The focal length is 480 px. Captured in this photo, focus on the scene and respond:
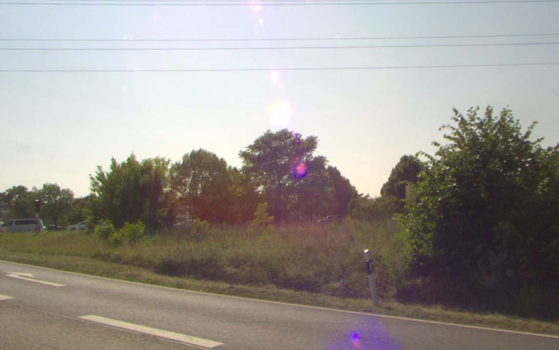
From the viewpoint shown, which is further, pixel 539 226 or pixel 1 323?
pixel 539 226

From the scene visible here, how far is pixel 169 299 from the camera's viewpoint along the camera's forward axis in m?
9.78

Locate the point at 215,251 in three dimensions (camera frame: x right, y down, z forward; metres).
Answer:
(-2.03, 2.33, 15.32)

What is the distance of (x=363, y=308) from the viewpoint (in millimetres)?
8618

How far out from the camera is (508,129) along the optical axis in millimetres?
11071

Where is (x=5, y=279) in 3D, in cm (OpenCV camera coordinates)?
(-703, 262, 1283)

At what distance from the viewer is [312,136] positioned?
47916 millimetres

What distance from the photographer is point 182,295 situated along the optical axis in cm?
1043

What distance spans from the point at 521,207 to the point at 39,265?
15.3 m

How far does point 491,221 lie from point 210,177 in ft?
133

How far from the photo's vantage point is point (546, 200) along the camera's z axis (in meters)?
8.99

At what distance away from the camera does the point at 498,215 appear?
31.8 ft

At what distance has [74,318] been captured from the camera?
767 cm

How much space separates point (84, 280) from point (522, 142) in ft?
37.3

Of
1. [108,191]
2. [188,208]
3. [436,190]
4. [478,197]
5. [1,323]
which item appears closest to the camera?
[1,323]

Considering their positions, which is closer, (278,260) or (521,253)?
(521,253)

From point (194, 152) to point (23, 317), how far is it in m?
44.7

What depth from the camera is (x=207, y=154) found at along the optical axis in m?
52.3

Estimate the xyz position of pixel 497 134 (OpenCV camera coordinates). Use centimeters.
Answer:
(504, -90, 1081)

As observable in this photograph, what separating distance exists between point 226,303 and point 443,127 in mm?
6123

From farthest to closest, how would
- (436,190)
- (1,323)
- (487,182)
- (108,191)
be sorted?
1. (108,191)
2. (436,190)
3. (487,182)
4. (1,323)

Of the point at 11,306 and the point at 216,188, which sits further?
the point at 216,188

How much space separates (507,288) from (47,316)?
27.6ft
